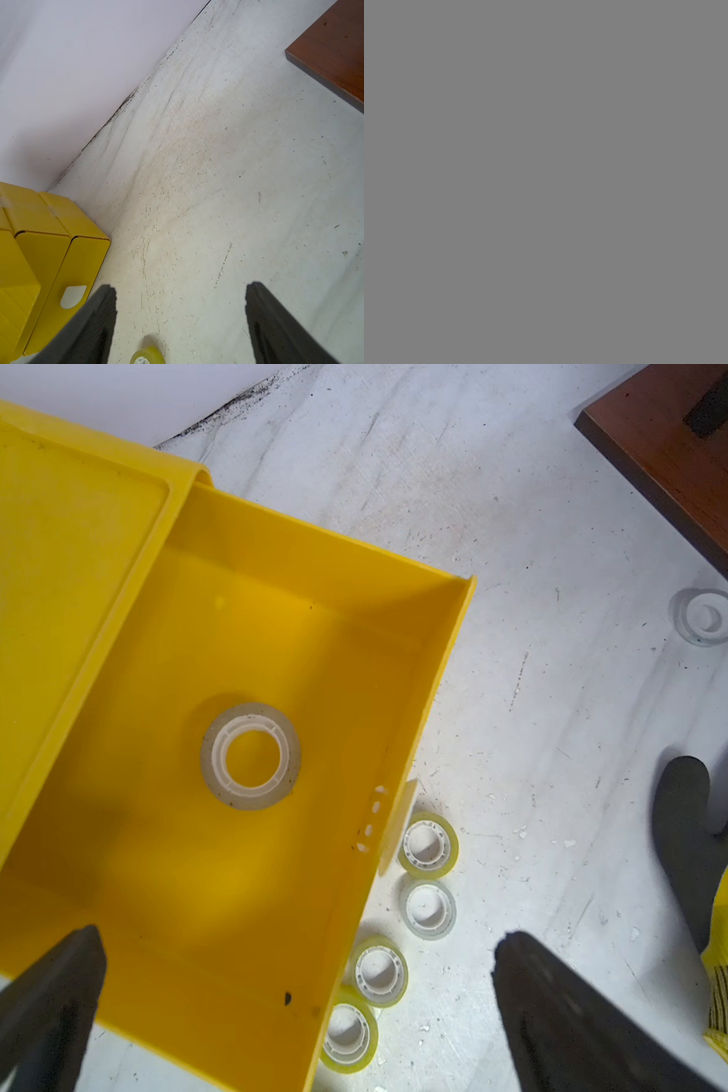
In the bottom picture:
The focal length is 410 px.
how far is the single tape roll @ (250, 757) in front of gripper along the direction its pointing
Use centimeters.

10.8 cm.

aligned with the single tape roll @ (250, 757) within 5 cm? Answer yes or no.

Yes.

